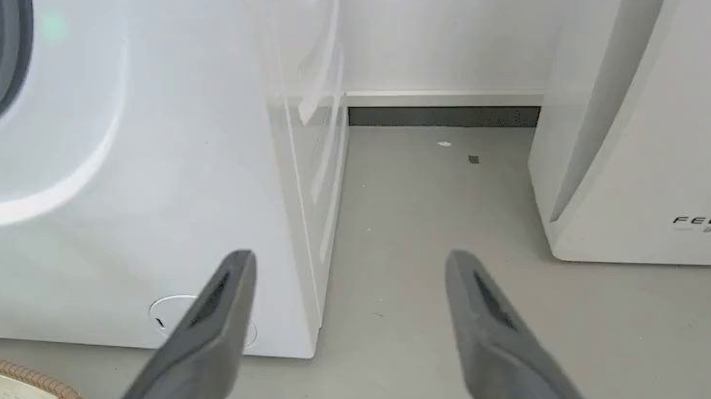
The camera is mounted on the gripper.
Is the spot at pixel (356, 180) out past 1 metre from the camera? No.
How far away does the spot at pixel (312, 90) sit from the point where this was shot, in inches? Roughly 19.1 inches.
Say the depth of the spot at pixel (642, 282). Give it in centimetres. Roughly 62.7 centimetres.
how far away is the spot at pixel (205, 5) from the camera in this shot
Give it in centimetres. Roughly 26.8 centimetres.
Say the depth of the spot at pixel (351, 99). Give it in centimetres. Roughly 91.2 centimetres.
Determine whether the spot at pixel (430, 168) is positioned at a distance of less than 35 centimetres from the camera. No.
